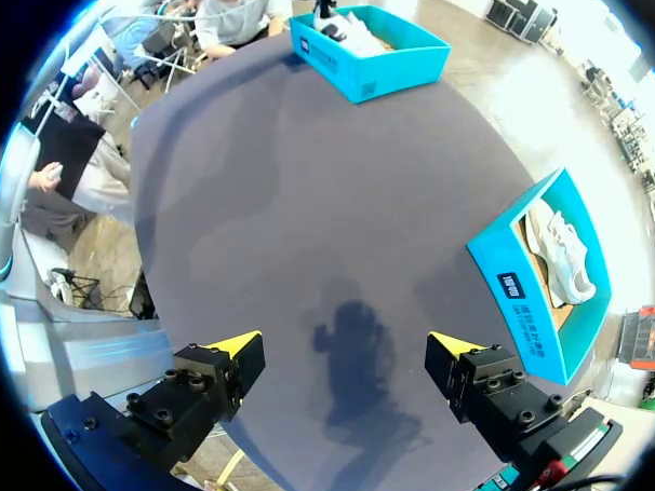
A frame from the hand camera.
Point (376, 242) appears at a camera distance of 402 mm.
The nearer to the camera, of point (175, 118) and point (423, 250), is point (423, 250).
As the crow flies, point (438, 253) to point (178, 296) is 536 mm.
